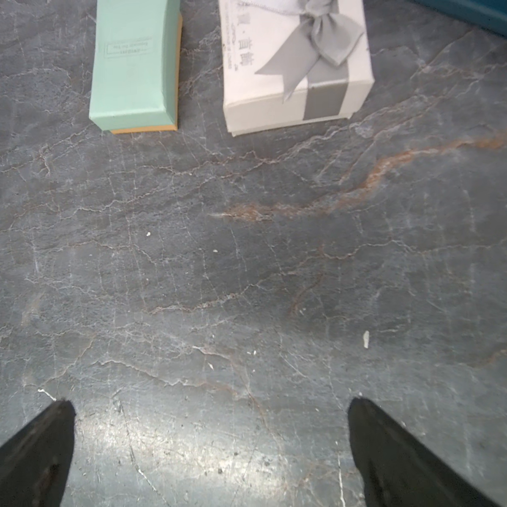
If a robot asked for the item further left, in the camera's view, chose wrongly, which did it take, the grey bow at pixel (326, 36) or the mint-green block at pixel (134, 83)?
the grey bow
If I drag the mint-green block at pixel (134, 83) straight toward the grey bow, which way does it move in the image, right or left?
right
